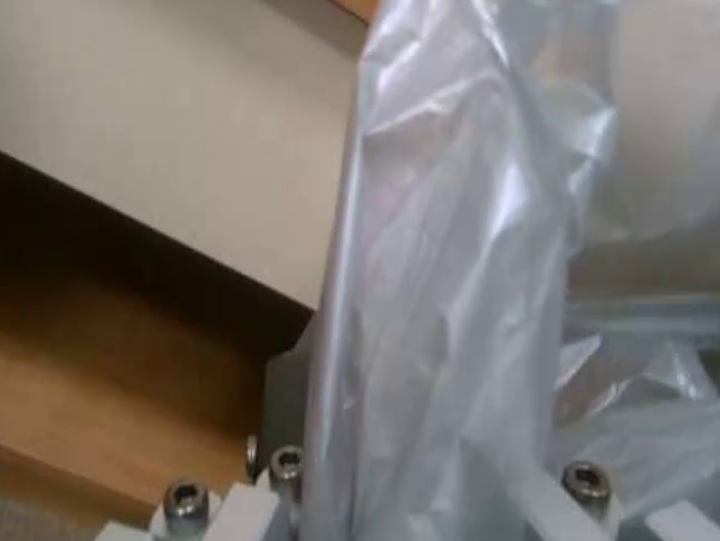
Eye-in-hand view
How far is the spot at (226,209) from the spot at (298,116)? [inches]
around 2.7 inches
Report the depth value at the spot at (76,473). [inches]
around 17.8 inches
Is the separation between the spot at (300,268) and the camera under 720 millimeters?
yes
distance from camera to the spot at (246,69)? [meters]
around 0.320 meters
